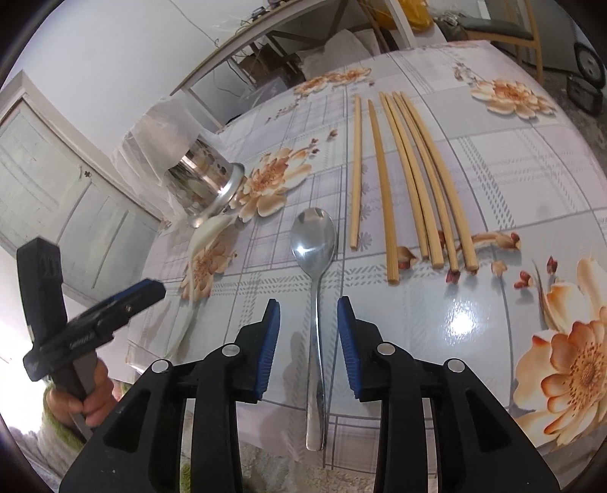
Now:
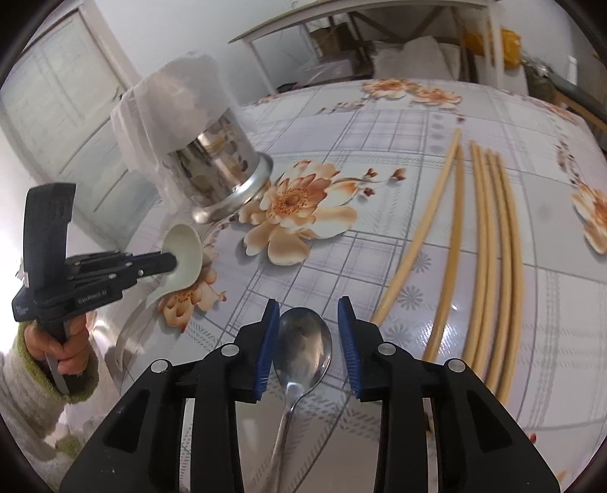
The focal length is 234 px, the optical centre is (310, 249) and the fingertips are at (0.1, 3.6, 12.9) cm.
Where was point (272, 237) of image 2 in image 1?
[258, 204]
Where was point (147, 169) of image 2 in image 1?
[152, 189]
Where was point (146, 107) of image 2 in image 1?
[143, 141]
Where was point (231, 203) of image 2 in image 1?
[219, 205]
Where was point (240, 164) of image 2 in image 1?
[220, 171]
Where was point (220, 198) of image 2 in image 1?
[211, 201]
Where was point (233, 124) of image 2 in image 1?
[207, 143]
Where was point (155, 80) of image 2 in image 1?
[145, 120]
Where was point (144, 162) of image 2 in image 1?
[149, 183]
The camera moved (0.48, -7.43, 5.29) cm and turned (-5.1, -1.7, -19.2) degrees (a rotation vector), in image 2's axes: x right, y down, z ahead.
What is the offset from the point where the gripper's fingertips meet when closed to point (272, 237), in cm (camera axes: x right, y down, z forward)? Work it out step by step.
Match in image 1: (258, 204)
Lens distortion: small
Without the rotation = (258, 204) rotated by (5.1, 1.7, 19.2) degrees = (285, 169)
Parallax in y = 169 − 237 = -68 px
Pixels from centre = 169 − 249 = -80 px
Depth = (focal length × move down − pixels from centre × move ahead) / parallax = (234 × (-7.43) − (-80) × 5.29) / (-68) = (-1738.62 − (-423.2)) / (-68) = -1315.42 / (-68) = 19.3 cm
Right of the camera = (x − centre x) × depth / focal length = (272 − 310) × 19.3 / 234 = -3.1 cm
Down from the camera = (y − centre y) × depth / focal length = (237 − 249) × 19.3 / 234 = -1.0 cm
Offset = (right, down, depth) − fingertips = (-3.1, -1.0, 19.3) − (0.1, 3.6, 12.9) = (-3.2, -4.6, 6.4) cm
Between the fingers? no
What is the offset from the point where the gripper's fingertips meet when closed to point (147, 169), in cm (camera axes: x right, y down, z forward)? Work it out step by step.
Match in image 1: (152, 189)
Lens distortion: too large to triangulate
Estimated depth ≈ 17.0 cm
Right of the camera ≈ -15.2 cm
Down from the camera ≈ -7.4 cm
Offset = (right, down, depth) − fingertips = (-15.2, -7.4, 17.0) − (0.1, 3.6, 12.9) = (-15.3, -11.0, 4.1) cm
Between the fingers? no
